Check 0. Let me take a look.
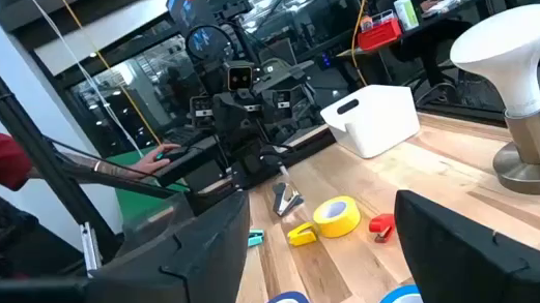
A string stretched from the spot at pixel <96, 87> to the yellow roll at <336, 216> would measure 12.1 feet.
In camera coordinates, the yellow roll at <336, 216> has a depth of 1.4 feet.
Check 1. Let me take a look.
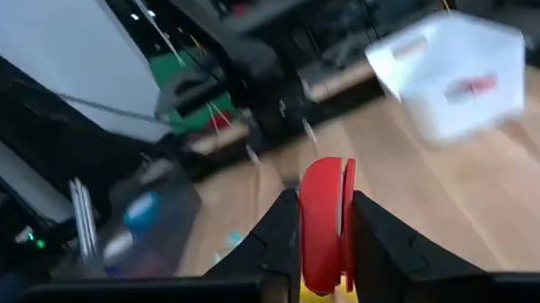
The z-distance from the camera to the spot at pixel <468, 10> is 8.9 feet.
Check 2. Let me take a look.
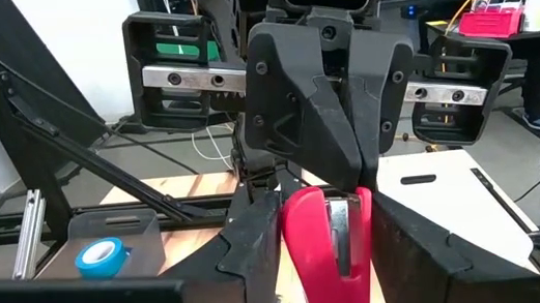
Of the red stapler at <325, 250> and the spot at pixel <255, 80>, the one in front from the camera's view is the red stapler at <325, 250>.
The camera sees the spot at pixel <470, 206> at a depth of 1.4 feet.
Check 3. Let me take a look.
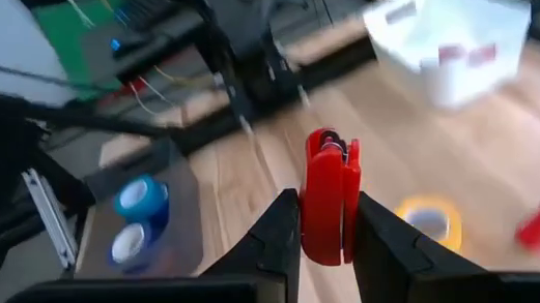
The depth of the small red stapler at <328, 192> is 0.3 feet.
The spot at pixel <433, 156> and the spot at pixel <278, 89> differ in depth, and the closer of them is the spot at pixel <433, 156>.
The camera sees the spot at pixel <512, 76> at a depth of 1.3 feet.
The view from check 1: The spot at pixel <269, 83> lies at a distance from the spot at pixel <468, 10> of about 9.7 feet.
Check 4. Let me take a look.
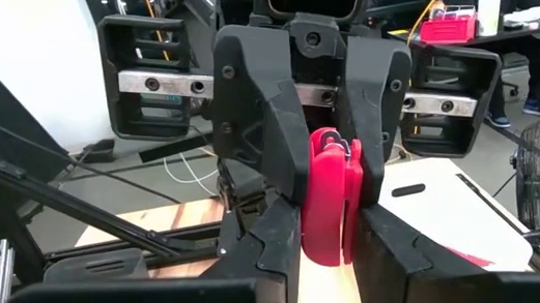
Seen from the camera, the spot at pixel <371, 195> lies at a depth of 0.3 feet.
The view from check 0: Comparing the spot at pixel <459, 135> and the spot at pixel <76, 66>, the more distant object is the spot at pixel <76, 66>.
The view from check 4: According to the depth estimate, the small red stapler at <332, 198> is 0.3 feet from the camera.
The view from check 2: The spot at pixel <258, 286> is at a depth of 0.2 feet.
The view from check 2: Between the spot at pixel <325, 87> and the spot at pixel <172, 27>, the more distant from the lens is the spot at pixel <172, 27>.
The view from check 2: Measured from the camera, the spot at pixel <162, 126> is 0.6 feet away.
